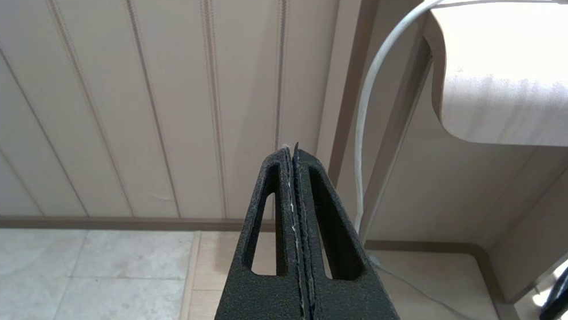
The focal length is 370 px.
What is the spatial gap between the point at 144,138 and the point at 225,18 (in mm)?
306

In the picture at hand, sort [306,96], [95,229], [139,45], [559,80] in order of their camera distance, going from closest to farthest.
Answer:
1. [559,80]
2. [139,45]
3. [306,96]
4. [95,229]

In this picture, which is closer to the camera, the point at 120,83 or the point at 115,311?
the point at 120,83

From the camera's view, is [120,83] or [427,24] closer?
[427,24]

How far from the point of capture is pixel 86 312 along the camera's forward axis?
0.775 metres

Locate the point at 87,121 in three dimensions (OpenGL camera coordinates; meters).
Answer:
(-0.388, 0.076, -0.713)

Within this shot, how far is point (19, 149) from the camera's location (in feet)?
2.460

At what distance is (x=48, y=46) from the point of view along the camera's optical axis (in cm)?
60.4

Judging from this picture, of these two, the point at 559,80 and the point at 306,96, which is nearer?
the point at 559,80

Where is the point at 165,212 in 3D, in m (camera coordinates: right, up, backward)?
(-0.298, -0.133, -0.915)

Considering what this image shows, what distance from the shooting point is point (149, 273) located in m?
0.849

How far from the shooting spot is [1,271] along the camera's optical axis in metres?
0.828

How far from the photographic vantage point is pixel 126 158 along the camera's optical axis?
78.3 cm

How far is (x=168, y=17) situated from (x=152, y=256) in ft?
1.856

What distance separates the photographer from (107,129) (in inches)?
28.62

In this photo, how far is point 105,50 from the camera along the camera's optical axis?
0.615 m

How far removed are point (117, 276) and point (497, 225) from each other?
0.897 meters

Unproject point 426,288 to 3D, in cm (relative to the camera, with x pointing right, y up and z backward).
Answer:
(33.2, -30.3, -88.4)

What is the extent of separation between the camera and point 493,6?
0.276 m

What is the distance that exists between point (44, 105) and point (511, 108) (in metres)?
0.739

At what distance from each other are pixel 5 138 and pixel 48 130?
0.099 metres

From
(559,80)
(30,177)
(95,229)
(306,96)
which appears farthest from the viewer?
(95,229)

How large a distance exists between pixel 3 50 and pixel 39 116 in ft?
0.453
